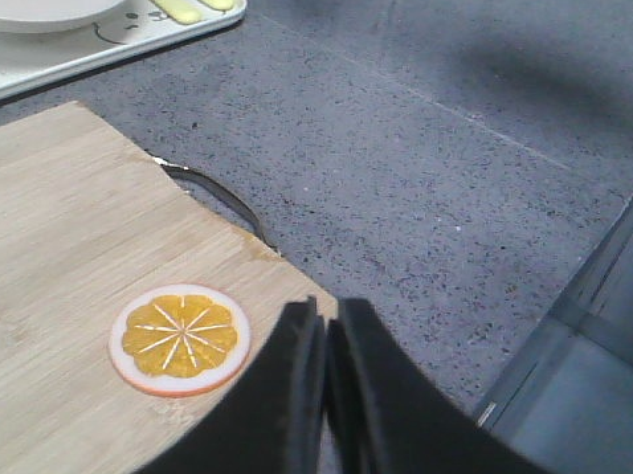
Figure out whether the surface at (256,8) or the surface at (78,420) is nearer the camera.
1. the surface at (256,8) 2. the surface at (78,420)

2

What's the distance to the surface at (378,72) from the camera position?
1. 90.7 centimeters 2. 50.2 centimeters

2

How far from the camera would you say the surface at (274,409) is?
1. 8.3 centimeters 2. 16.5 centimeters

1

Estimate the distance from the camera to the surface at (54,21).
1. 27.6 centimeters 2. 42.9 centimeters

2

The surface at (117,41) and the surface at (65,306): which is further from the camera?
1. the surface at (65,306) 2. the surface at (117,41)

2

How far does the surface at (65,306) sit from the surface at (54,21)?
1. 23.3 centimeters 2. 15.1 centimeters

1

